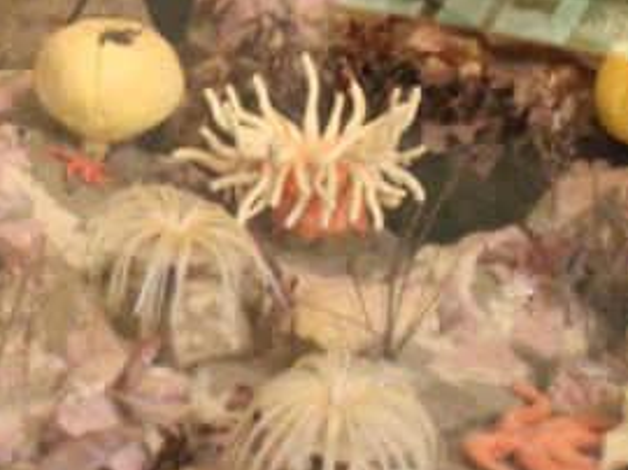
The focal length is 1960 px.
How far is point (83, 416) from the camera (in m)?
1.467
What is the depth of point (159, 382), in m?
1.533
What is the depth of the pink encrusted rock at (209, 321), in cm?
162.8
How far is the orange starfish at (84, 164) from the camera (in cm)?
188.1
